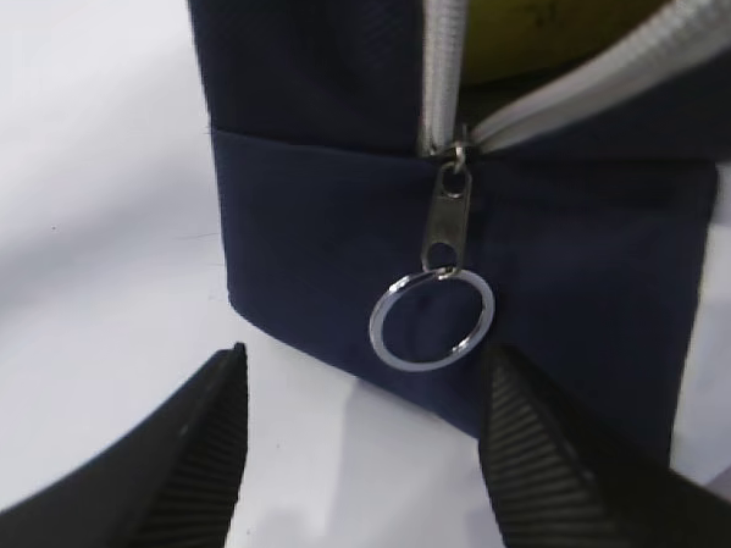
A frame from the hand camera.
(1) Depth estimate for the surface at (520, 17), please. In m, please. No need to be exact. Number only.
Solution: 0.16
(2) Depth order question: does the surface at (399, 363) come after the surface at (590, 529) going away from the camera? (Y/N)
Solution: Y
(3) Verify: the surface at (465, 336) has smaller depth from the camera than the surface at (313, 12). (Y/N)
Solution: N
(4) For my depth test, please say which of the surface at (65, 109) and the surface at (363, 364) is the farther object.
Solution: surface at (65, 109)
(5) For the log: distance between the surface at (363, 364) and the surface at (313, 12)? In m, please. No need to be exact. Number only.
Solution: 0.10
(6) What's the distance between the surface at (520, 17) and the surface at (65, 109)? In m, please. No need to be exact. Number only.
Solution: 0.25
